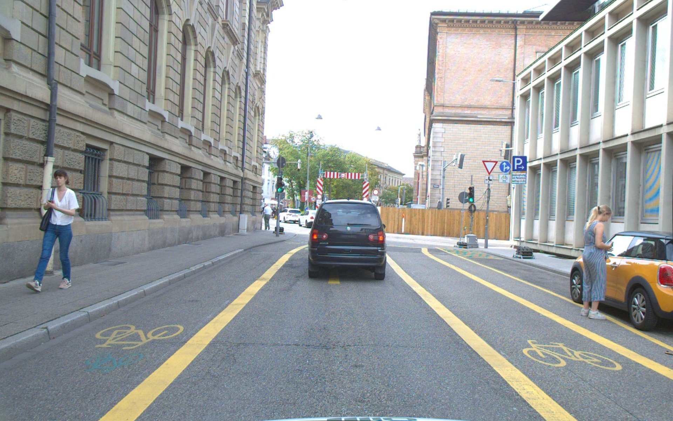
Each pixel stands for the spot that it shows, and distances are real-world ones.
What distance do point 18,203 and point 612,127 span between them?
18.3 meters

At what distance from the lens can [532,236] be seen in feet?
90.3

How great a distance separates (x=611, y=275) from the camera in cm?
962

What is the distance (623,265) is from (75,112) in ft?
34.4

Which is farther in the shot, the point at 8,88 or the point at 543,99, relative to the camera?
the point at 543,99

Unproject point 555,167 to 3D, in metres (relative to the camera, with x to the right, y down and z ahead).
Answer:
(9.45, -1.68, 25.08)

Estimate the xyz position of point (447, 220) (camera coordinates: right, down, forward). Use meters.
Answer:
(8.18, 1.02, 44.04)

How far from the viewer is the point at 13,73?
919 centimetres

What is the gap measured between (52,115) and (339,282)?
20.8 ft

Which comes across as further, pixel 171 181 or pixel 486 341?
pixel 171 181

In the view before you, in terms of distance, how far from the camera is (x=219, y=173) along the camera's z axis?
25.5 m

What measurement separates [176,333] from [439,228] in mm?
38360

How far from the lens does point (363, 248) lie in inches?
472

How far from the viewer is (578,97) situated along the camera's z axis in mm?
23163

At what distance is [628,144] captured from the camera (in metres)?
18.2

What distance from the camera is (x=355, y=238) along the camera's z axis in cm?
1204

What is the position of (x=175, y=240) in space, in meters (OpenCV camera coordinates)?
(-5.52, 1.04, 18.73)

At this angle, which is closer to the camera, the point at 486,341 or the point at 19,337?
the point at 19,337

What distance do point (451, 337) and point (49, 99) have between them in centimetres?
801

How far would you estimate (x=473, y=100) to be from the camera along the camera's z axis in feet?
162

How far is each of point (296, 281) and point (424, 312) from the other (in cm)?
389

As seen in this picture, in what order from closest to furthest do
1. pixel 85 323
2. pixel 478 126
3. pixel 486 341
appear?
pixel 486 341, pixel 85 323, pixel 478 126

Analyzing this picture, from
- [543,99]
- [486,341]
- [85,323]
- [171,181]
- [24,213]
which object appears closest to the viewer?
[486,341]
